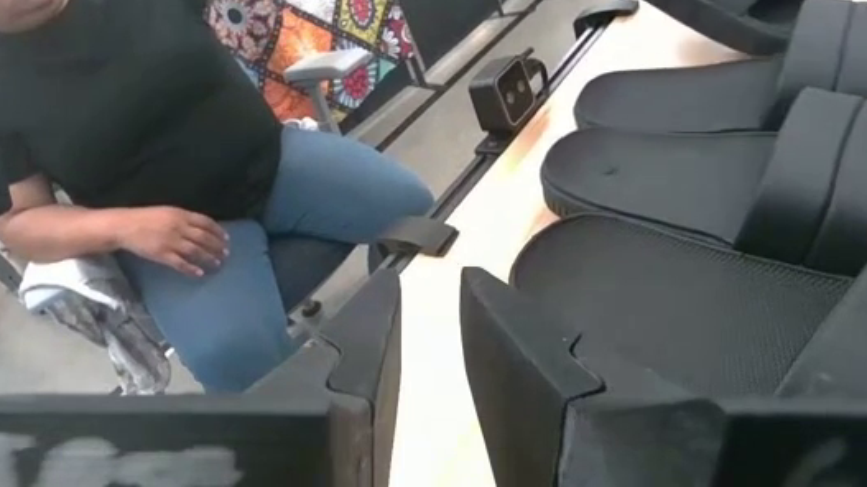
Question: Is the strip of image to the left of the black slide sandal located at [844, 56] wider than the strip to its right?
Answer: Yes

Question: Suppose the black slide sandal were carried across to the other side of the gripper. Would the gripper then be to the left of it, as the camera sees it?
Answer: No

